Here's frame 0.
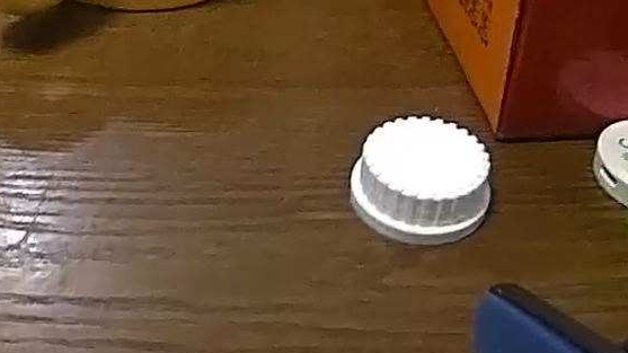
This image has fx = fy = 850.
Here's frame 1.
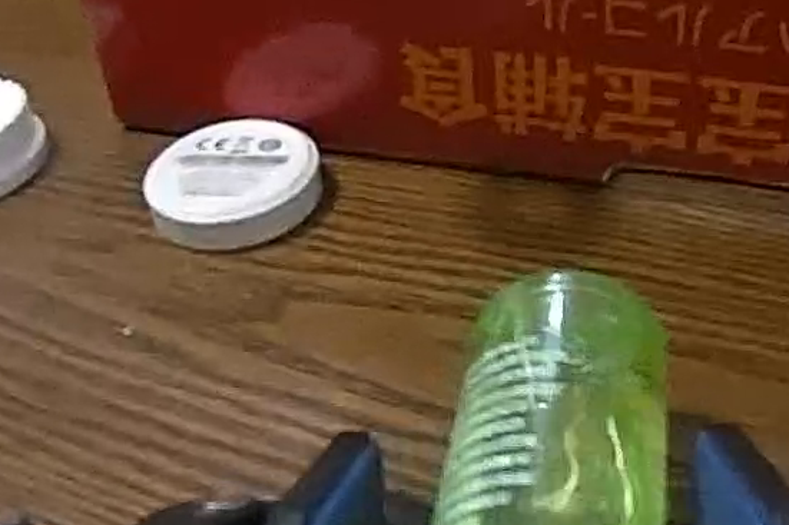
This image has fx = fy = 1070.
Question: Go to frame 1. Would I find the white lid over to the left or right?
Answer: Left.

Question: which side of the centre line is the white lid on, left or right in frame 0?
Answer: Right.

